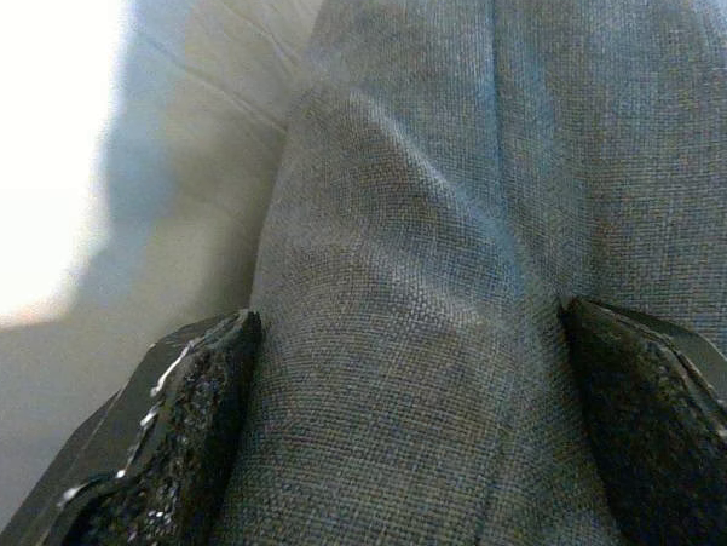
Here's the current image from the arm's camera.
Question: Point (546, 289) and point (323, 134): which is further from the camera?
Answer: Point (323, 134)

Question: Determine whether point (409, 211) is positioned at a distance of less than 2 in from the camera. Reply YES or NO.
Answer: NO

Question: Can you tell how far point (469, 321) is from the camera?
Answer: 3 in

